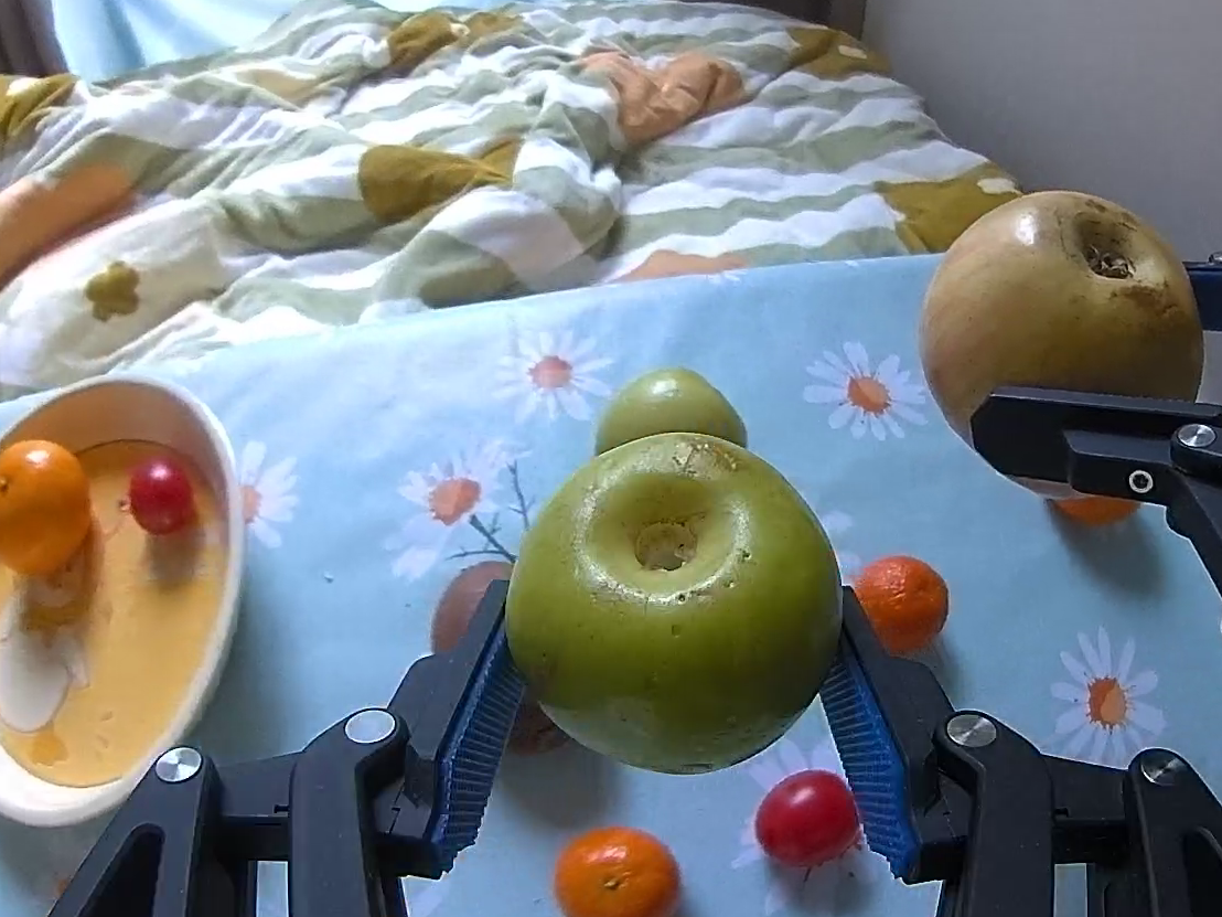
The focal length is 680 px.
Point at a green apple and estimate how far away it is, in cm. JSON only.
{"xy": [675, 604], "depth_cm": 8.4}
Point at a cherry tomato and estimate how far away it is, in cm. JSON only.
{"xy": [803, 822], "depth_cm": 17.8}
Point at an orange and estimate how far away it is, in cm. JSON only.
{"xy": [613, 872], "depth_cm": 16.0}
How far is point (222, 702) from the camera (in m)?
0.20
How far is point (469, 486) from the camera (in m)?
0.27
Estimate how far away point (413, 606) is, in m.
0.23
